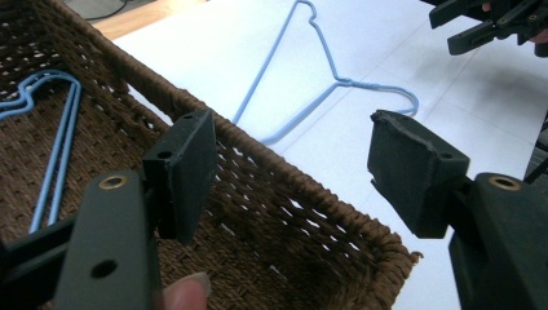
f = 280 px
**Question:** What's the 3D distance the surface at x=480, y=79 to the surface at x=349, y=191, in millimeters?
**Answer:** 276 millimeters

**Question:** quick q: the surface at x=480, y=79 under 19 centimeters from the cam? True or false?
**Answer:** false

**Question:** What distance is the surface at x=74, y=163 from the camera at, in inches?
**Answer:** It's roughly 10.2 inches from the lens.

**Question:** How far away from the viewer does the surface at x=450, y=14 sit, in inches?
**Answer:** Roughly 13.5 inches from the viewpoint.

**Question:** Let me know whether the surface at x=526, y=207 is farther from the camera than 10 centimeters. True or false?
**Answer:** false

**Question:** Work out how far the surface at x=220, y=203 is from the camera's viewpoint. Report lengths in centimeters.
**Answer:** Close to 20.5 centimeters.

